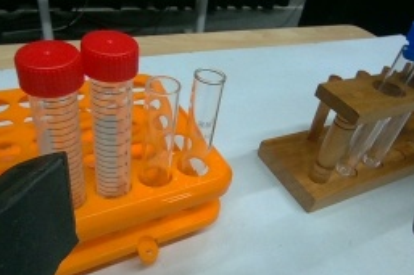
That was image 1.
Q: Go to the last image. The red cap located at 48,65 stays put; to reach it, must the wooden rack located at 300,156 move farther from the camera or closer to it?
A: closer
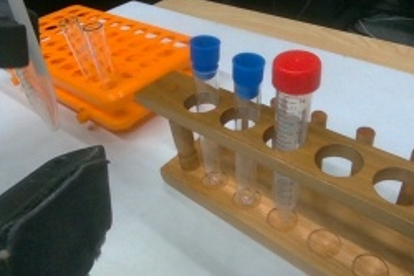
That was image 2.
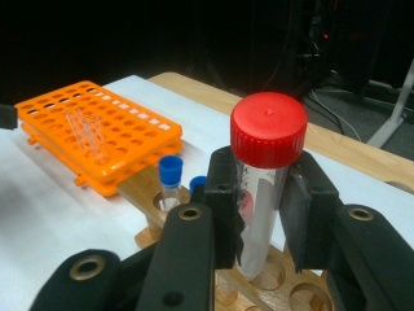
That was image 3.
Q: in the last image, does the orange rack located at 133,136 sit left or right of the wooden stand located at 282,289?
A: left
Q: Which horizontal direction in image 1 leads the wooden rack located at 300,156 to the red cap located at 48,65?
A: left
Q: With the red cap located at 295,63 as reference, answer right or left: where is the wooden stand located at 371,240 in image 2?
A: right
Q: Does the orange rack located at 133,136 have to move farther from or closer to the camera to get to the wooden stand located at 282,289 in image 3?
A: closer
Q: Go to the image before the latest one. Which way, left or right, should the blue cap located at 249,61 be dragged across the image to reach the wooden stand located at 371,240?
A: right
